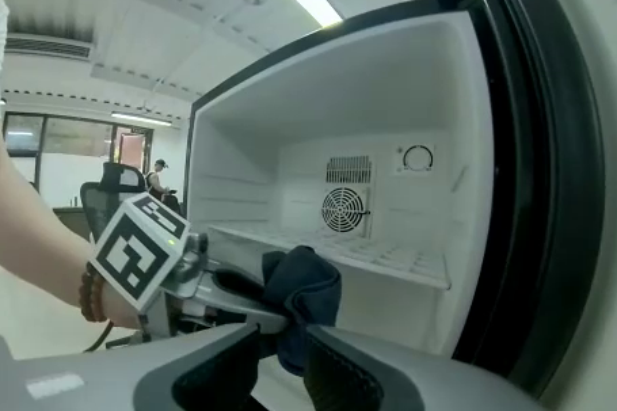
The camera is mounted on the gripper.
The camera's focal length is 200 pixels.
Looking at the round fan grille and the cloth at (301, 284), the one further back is the round fan grille.
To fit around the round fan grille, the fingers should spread 7.7cm.
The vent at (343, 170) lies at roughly 36.5cm from the camera.
